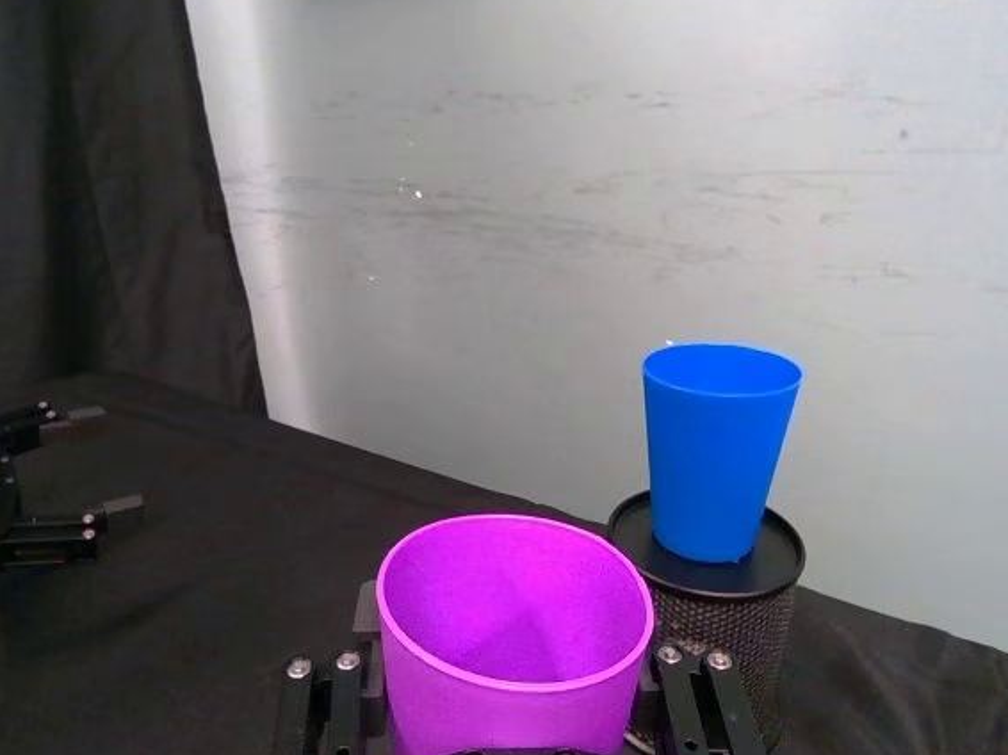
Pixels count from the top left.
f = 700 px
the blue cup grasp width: 5.0 centimeters
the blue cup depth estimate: 26.2 centimeters
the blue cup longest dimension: 9.6 centimeters
